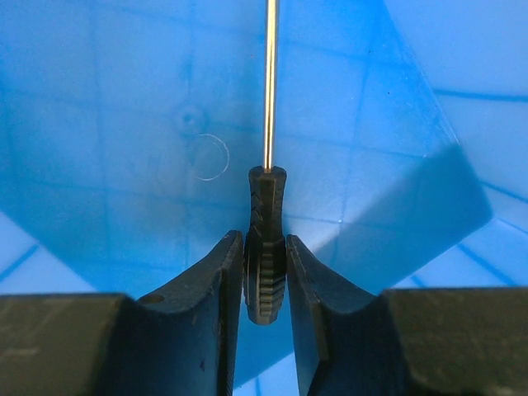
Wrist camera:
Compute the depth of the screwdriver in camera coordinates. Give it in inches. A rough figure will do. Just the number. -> 5
